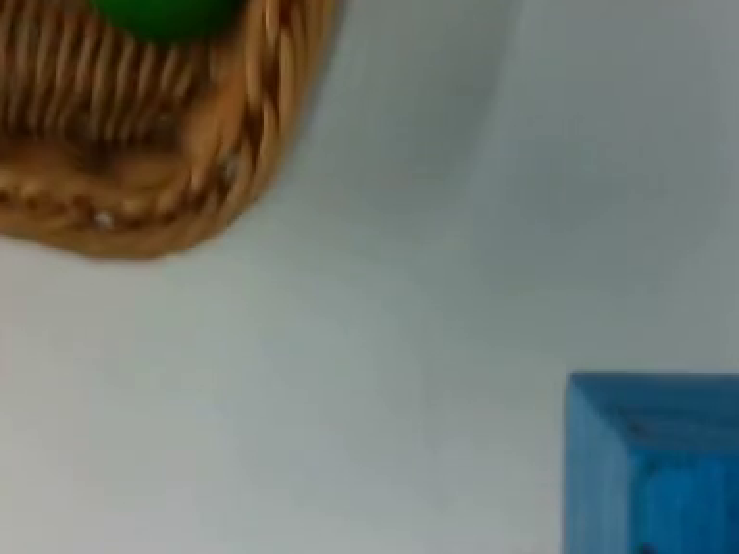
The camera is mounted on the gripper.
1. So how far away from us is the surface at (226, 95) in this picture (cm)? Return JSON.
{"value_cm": 26.2}
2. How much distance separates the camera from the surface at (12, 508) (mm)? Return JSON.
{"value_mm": 297}
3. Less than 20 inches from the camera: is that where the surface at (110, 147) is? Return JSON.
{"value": true}
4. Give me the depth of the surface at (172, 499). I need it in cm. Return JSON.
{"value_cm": 29.4}
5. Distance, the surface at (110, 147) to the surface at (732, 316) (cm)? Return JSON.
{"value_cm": 16.3}
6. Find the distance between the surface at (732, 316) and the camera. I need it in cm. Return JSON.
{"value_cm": 29.3}
